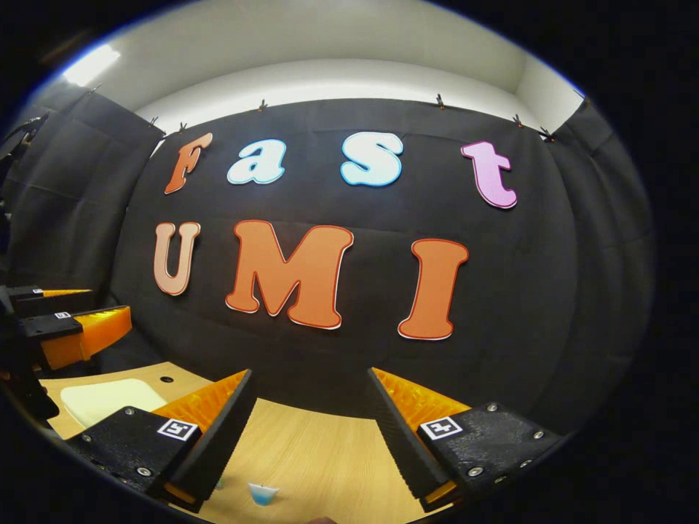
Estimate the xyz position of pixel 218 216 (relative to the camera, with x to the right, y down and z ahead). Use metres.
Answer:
(-0.396, -0.172, 0.656)

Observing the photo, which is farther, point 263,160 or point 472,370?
point 263,160

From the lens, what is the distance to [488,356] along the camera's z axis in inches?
20.92

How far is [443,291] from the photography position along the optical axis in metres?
0.55

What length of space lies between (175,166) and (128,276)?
0.57 meters

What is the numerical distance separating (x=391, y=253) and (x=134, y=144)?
1.32 m

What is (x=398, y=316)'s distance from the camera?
554 millimetres

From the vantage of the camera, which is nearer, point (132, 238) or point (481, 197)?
point (481, 197)

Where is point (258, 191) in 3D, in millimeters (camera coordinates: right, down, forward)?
(-258, -247, 652)

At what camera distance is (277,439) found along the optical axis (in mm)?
459

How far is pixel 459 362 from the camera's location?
1.758 ft

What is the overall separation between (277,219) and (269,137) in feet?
1.21

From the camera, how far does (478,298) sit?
54.6 cm

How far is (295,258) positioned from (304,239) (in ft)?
0.19

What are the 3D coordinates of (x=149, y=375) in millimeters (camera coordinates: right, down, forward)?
(-714, 464, 550)

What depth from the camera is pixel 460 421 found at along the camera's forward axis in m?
0.06

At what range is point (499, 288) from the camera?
21.47 inches

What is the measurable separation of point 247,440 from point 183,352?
419 mm

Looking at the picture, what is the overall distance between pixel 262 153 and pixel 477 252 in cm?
71.6

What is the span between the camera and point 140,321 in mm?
627
